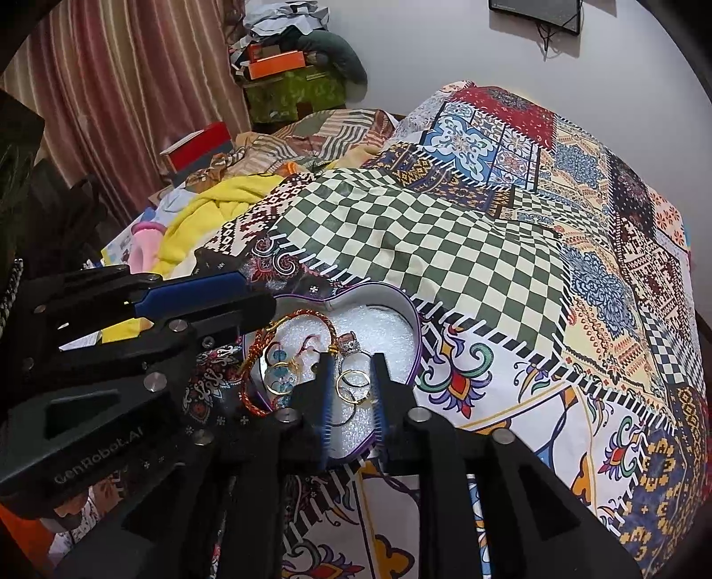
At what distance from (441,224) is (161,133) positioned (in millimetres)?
1687

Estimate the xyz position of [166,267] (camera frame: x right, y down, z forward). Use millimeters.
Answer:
(-280, -41, 362)

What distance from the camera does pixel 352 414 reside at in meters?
0.13

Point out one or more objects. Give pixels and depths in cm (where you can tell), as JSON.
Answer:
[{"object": "patchwork bedspread", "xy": [445, 250], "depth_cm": 19.0}, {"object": "curtain", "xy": [111, 89]}, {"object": "heart-shaped box", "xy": [417, 343], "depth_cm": 14.1}, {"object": "stone", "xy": [349, 343], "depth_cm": 14.9}, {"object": "gold ring", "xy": [351, 382]}, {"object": "red-and-gold braided bracelet", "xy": [307, 314]}]

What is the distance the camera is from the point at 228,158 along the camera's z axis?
710 mm

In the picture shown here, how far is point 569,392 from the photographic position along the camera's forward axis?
4.55 inches

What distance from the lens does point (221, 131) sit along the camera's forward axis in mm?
881

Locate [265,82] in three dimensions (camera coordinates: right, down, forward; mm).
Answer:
(-423, -1109, 1082)

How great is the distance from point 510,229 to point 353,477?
264mm

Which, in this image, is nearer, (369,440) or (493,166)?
(369,440)

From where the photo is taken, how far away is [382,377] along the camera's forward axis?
10.0 centimetres

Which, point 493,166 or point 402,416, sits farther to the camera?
point 493,166

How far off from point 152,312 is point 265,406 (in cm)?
7.6

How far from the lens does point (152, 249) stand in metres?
0.46

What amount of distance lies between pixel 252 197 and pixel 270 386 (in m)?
0.33

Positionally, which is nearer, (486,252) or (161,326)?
(161,326)

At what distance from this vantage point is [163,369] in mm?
65

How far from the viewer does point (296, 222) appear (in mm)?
227
